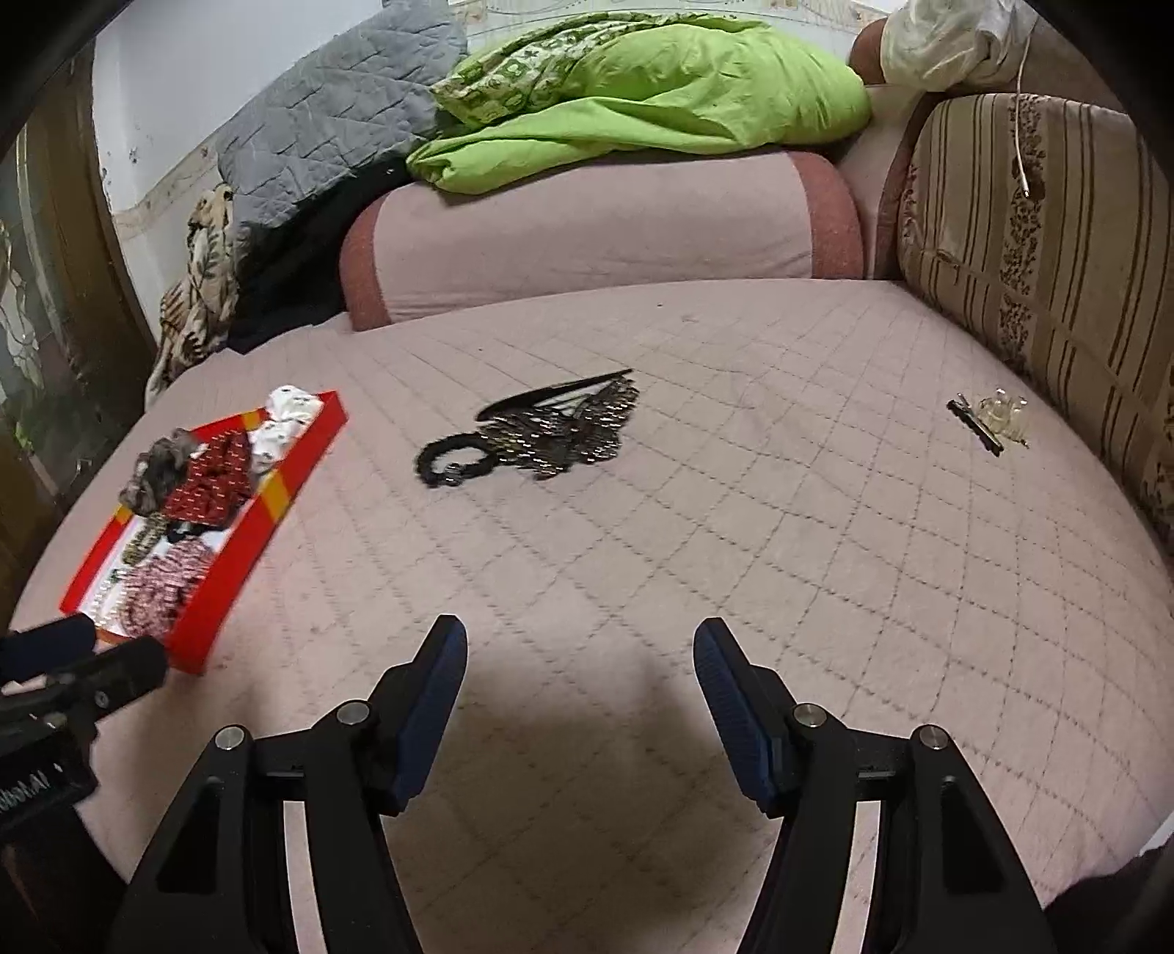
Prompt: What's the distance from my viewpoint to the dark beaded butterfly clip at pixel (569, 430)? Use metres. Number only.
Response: 0.255

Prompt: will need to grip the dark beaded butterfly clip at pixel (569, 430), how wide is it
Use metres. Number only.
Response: 0.054

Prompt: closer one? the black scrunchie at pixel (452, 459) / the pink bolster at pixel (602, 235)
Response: black scrunchie

